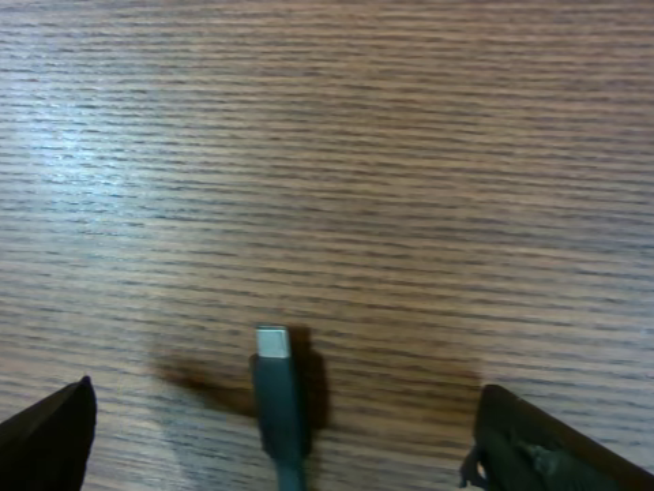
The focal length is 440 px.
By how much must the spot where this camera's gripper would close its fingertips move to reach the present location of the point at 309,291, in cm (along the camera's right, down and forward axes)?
(0.5, -2.4, 0.6)

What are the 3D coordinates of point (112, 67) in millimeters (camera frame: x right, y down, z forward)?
(-51, -42, 101)

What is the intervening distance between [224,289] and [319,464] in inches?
1.83

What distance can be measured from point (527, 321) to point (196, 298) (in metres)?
0.07

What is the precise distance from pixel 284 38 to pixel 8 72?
70 mm

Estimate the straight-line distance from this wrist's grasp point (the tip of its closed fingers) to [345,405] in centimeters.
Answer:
1.5

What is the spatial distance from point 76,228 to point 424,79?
0.09 m

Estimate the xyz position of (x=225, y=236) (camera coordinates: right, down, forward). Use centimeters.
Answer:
(-2.4, -0.2, 10.1)

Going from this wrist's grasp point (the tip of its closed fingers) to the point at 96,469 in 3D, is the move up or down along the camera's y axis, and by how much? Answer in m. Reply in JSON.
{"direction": "down", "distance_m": 0.023}

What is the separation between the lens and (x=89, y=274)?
0.342 ft

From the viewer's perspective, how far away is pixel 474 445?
0.329 feet

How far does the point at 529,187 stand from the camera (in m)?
0.10

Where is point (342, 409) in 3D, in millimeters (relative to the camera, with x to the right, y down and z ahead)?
(3, 38, 102)

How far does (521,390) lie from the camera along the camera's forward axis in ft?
0.33

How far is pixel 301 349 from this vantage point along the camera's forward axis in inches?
3.99

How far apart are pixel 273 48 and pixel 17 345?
9.8cm

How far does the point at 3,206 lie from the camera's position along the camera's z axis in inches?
4.12

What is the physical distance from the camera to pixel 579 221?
9.6 cm

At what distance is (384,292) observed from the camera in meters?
0.10

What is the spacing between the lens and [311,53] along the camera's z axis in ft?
0.32

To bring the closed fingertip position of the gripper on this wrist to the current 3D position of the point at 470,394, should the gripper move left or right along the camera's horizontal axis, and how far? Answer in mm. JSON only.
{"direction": "right", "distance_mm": 40}
